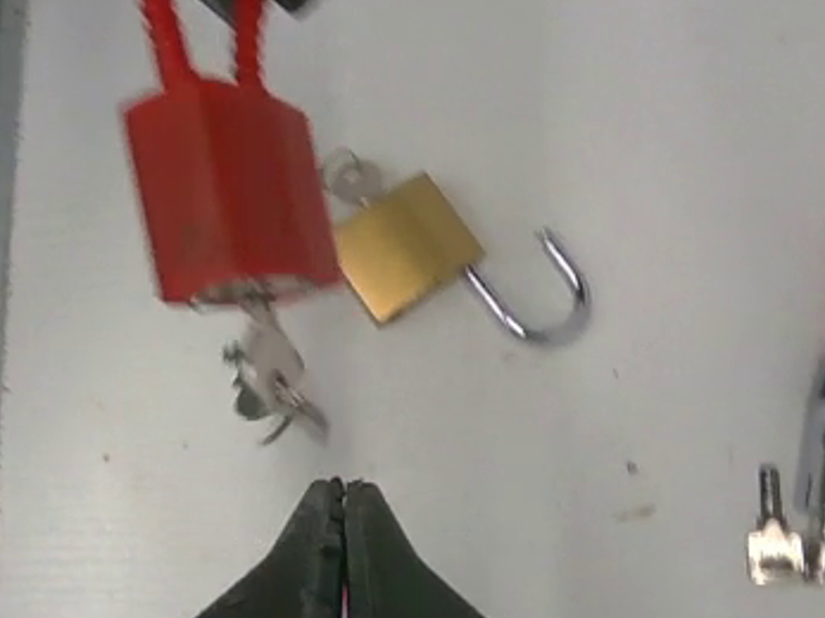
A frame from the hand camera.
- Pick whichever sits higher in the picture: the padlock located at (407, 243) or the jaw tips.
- The padlock located at (407, 243)
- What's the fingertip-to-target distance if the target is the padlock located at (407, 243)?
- About 0.202 m
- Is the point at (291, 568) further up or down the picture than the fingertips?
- Down
